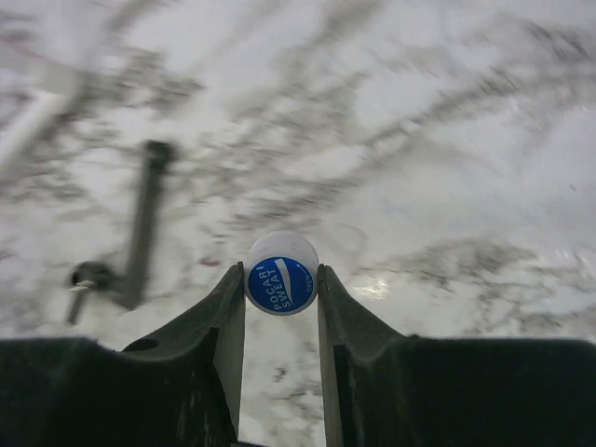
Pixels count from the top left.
| breadth of the blue-white cap at (282,263) | 2.6 cm. |
| sensor-to-blue-white cap at (282,263) distance | 12.9 cm. |
